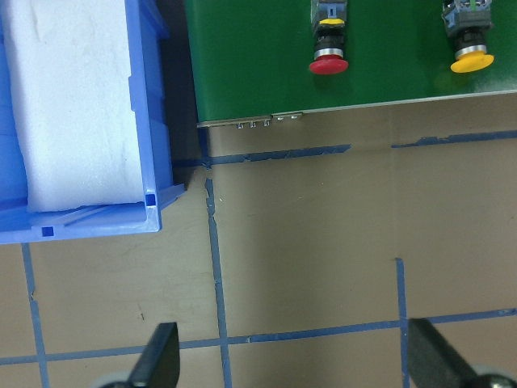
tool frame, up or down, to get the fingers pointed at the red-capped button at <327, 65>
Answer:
up
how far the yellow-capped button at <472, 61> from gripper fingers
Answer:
34.9 cm
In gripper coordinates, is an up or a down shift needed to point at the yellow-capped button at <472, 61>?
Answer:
up
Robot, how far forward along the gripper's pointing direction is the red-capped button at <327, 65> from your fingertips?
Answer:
23.7 cm
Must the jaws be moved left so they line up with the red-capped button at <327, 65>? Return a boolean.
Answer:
false
